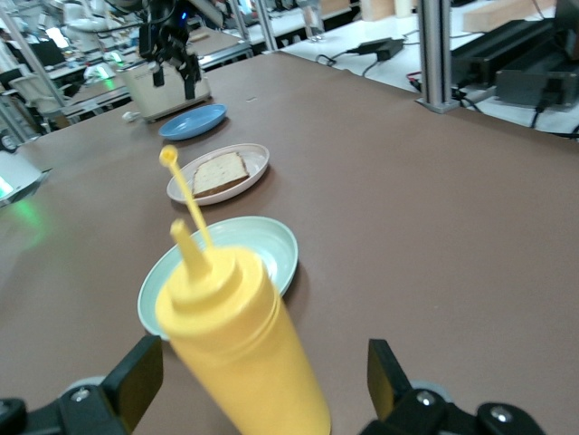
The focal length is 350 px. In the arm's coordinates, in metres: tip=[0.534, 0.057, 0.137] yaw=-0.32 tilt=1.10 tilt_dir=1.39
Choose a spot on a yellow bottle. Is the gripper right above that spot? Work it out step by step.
Yellow bottle: at (240, 354)
Going straight down, the gripper lands at: (268, 346)
Offset right in the picture ~ -0.012 m
Offset up in the picture ~ -0.004 m
Picture right, in the arm's axes = (cos(yaw), sin(yaw)) = (cos(-0.32), sin(-0.32)) = (0.949, -0.315)
Picture up, in the arm's axes = (-sin(yaw), cos(yaw)) = (0.315, 0.949)
Move = offset right * picture right + offset up * picture up = -0.012 * (0.949, -0.315) + (-0.004) * (0.315, 0.949) = (-0.013, 0.000) m
Goal = tip + move = (0.534, 0.057) + (-0.013, 0.000) = (0.521, 0.057) m
Distance to move = sqrt((-0.013)**2 + 0.000**2) = 0.013 m
Lined up (within 0.02 m)? 0.013 < 0.02, so yes
